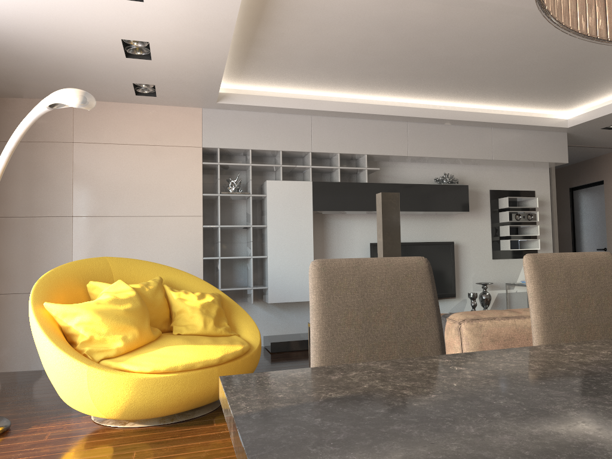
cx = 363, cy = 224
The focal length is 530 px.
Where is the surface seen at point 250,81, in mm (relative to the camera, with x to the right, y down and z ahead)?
(-1103, -1394, 5135)

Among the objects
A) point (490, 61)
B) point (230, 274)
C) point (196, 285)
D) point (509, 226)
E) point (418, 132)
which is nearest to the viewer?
point (196, 285)

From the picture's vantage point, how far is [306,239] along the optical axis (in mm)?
5610

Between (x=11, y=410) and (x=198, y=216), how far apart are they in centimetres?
231

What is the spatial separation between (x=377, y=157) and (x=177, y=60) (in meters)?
2.64

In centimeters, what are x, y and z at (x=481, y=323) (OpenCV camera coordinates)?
(56, 47, 251)

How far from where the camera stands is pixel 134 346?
3.13m

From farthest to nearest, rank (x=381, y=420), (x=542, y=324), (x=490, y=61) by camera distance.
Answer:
1. (x=490, y=61)
2. (x=542, y=324)
3. (x=381, y=420)

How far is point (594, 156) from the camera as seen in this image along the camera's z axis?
865 centimetres

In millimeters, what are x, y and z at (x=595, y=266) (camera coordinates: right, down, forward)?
(765, 141, 1737)

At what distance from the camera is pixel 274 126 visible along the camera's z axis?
5567 mm

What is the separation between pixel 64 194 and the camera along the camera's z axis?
4885mm

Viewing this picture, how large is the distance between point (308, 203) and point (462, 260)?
2209 mm

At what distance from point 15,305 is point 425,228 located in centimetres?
434

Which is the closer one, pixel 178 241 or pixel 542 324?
pixel 542 324

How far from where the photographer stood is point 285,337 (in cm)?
563

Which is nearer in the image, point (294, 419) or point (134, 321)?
point (294, 419)

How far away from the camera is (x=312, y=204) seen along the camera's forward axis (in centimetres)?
565

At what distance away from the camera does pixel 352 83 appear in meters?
5.28

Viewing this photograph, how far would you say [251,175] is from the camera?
5.82 m

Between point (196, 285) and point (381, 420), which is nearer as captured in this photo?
point (381, 420)

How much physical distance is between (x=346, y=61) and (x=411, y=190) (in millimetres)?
1872

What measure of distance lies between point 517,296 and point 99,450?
5370mm
